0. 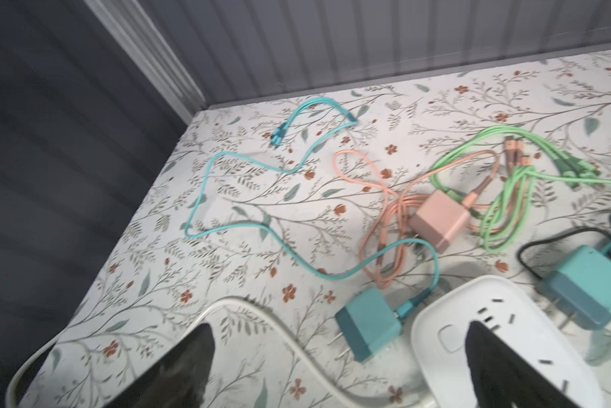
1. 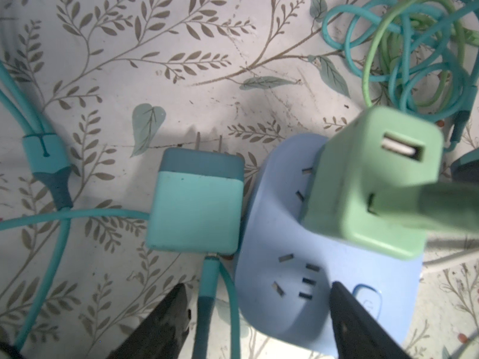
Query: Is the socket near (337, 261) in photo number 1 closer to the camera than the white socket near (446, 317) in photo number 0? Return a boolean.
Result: true
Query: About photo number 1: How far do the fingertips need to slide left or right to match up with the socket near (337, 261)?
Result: 4.1 centimeters to the right
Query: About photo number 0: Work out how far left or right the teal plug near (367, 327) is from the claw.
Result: 2.6 centimeters to the right
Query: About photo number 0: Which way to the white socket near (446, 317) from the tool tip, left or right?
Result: right
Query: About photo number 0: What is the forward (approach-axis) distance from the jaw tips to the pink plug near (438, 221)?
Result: about 14.4 centimeters
